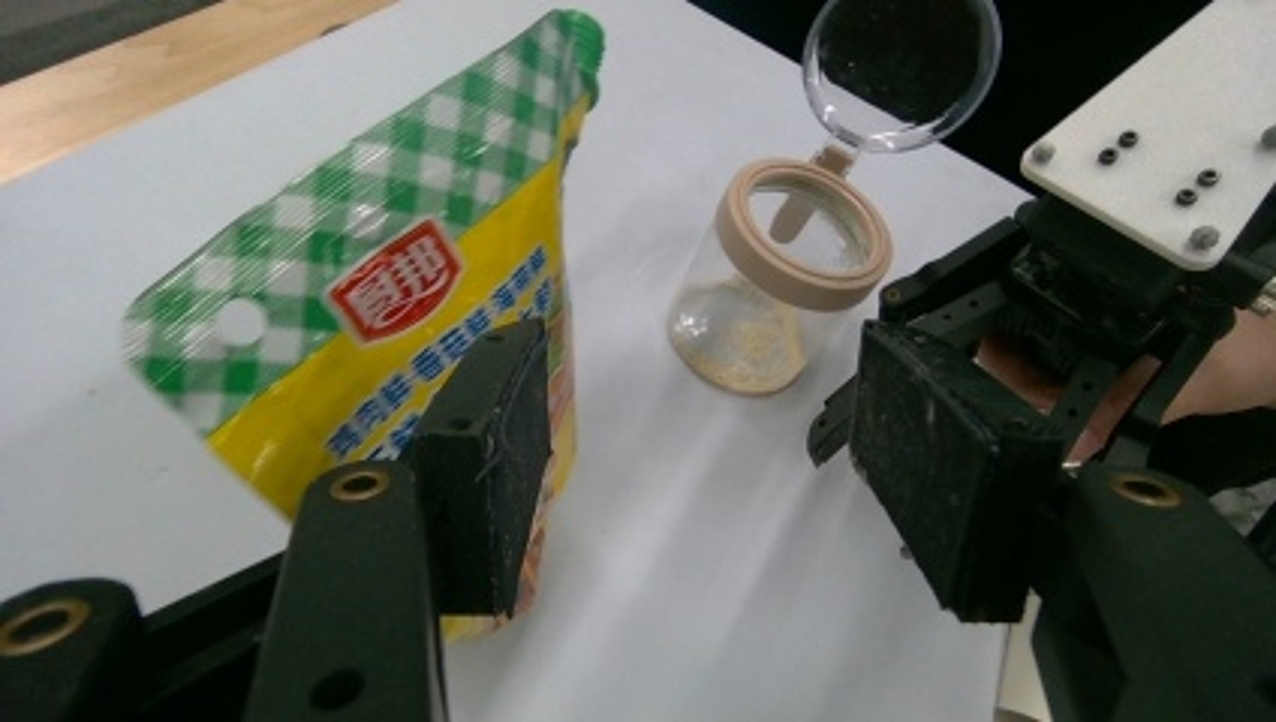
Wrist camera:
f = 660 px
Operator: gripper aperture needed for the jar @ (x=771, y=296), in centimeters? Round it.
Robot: I'd estimate 7 centimeters.
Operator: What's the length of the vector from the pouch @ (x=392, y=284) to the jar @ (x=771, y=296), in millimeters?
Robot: It's about 194 millimeters.
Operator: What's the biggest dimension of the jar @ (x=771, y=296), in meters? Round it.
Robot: Estimated 0.12 meters.
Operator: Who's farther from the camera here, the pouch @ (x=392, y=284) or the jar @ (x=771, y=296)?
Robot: Farther: the jar
